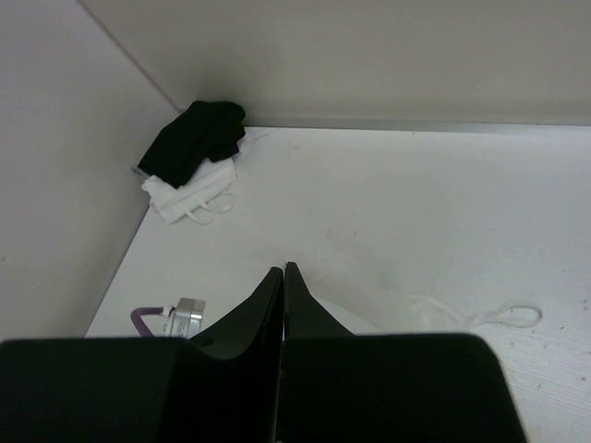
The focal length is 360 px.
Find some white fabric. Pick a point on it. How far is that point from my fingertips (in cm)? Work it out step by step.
Where the fingertips would meet: at (285, 271), depth ≈ 14.9 cm
White fabric: at (204, 197), depth ≈ 71.0 cm
Ahead = object depth − fingertip depth = 71.0 − 14.9 = 56.1 cm
Right of the fingertips ≈ -17.6 cm
Down from the fingertips ≈ -7.1 cm
Distance = √(ahead² + right² + down²) = √(56.1² + (-17.6)² + (-7.1)²) = 59.2 cm
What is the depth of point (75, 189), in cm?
70.5
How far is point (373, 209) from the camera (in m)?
0.58
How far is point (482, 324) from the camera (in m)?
0.45
